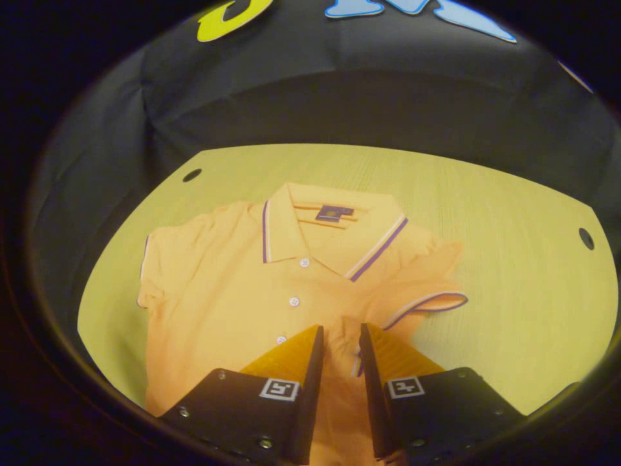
Q: So how far away from us is pixel (x=282, y=322) in this picture? Tell me briefly.
A: In this image, the depth of pixel (x=282, y=322) is roughly 6 inches.
Q: So how far away from us is pixel (x=324, y=316) in this picture? Tell me briefly.
A: In this image, the depth of pixel (x=324, y=316) is roughly 6 inches.
Q: So how far away from us is pixel (x=214, y=101) in this picture? Tell me briefly.
A: In this image, the depth of pixel (x=214, y=101) is roughly 15 inches.
Q: So how far away from us is pixel (x=467, y=308) in this picture? Tell me briefly.
A: In this image, the depth of pixel (x=467, y=308) is roughly 5 inches.
